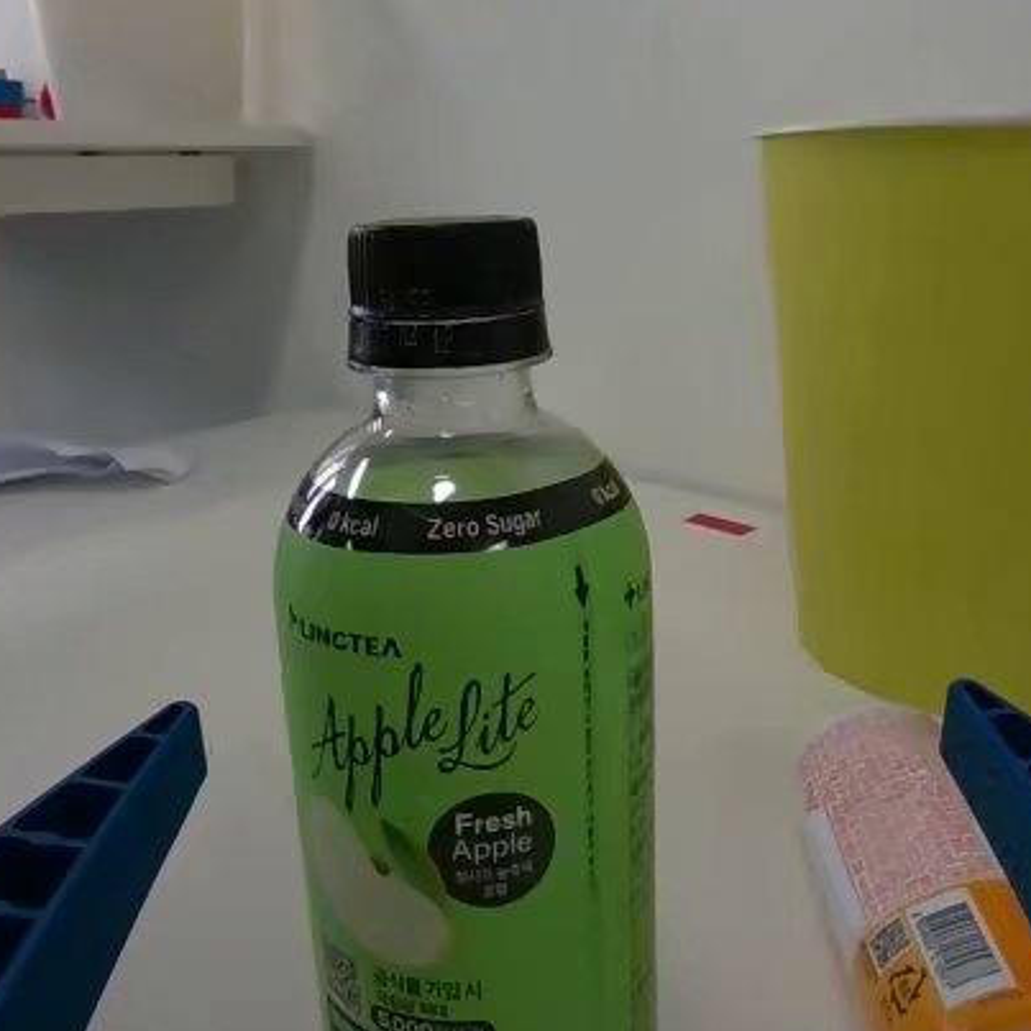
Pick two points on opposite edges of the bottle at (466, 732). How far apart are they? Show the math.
Real size ~ 5.9 cm
Edges: (289, 734), (649, 730)
Size in pixels = sqrt((649 - 289)**2 + (734 - 730)**2) = 360 px
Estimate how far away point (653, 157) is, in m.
0.668
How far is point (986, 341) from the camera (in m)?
0.347
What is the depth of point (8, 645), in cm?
49.3
